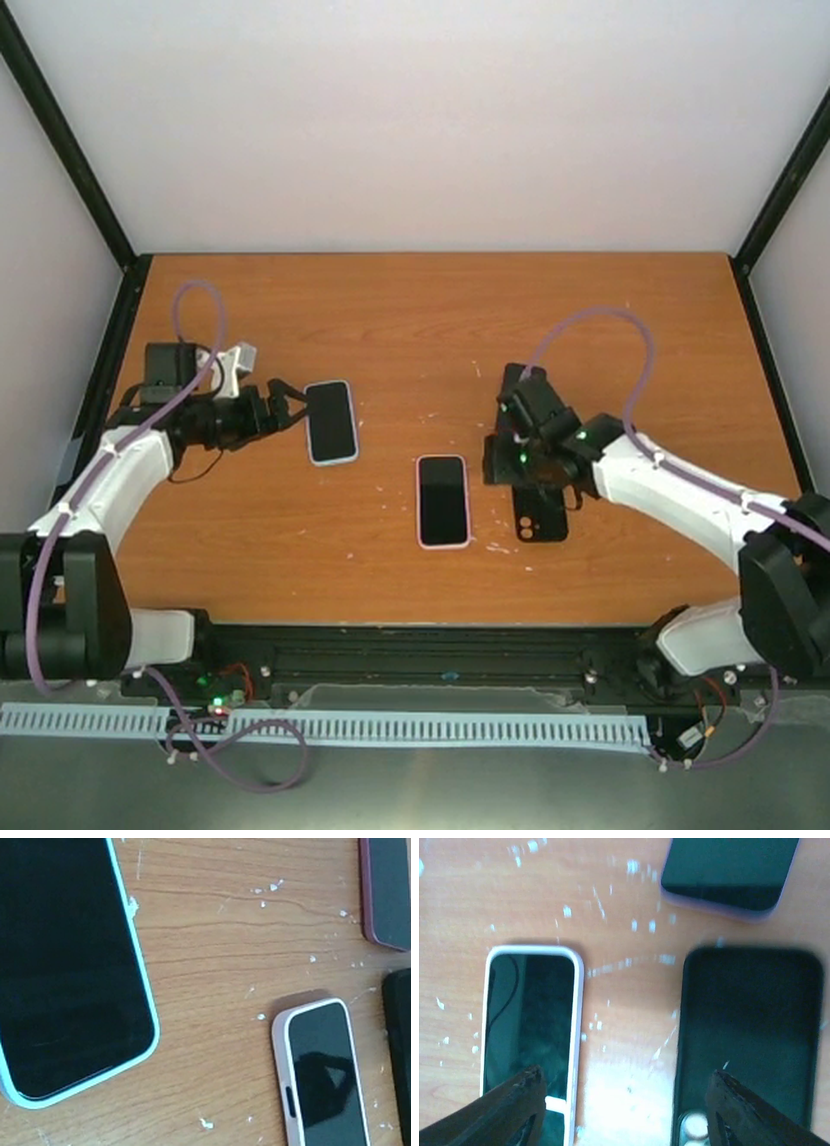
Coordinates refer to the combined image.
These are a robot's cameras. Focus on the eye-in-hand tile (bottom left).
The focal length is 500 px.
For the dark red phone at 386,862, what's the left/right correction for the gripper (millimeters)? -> 144mm right
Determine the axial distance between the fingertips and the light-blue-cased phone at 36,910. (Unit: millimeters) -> 121mm
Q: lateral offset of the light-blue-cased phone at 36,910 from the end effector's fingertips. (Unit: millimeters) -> 74mm left
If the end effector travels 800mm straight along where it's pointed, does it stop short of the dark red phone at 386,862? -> no
